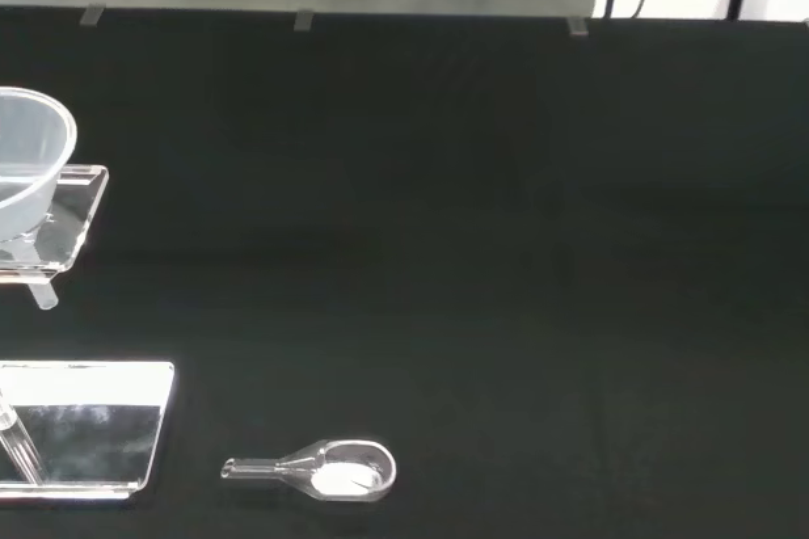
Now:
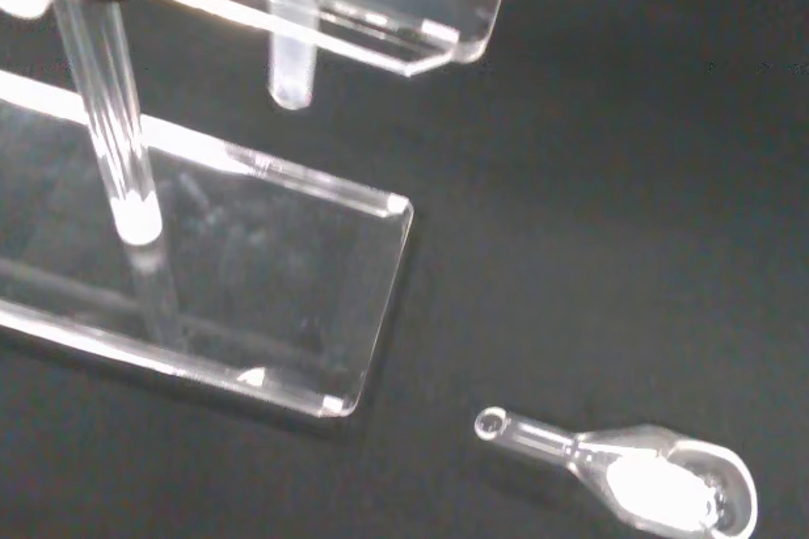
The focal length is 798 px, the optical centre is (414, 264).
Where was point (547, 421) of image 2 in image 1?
[271, 460]
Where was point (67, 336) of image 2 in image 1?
out of view
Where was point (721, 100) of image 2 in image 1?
[370, 249]
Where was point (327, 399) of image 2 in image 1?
[129, 484]
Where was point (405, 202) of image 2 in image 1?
[168, 363]
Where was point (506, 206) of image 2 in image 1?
[236, 347]
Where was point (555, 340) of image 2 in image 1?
[273, 413]
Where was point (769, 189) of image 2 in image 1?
[404, 291]
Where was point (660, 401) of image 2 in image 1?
[342, 429]
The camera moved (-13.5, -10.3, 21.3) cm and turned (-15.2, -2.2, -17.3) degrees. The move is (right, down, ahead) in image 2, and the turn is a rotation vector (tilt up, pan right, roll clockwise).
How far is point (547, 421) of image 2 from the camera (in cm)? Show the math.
In image 1: (271, 460)
Lens distortion: small
Without the rotation = (271, 460) rotated by (15.2, 2.2, 17.3) degrees = (286, 202)
Disparity in x = 286 - 547 = -261 px
Pixels from centre = 286 - 414 = -128 px
Depth = (focal length × move right - pixels from centre × move ahead) / disparity = (798 × (-13.5) - (-128) × 21.3) / (-261) = (-10773 - (-2726.4)) / (-261) = -8046.6 / (-261) = 30.8 cm
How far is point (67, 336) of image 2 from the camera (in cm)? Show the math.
In image 1: out of view, so can't triangulate
Depth by eye ≈ 29.1 cm
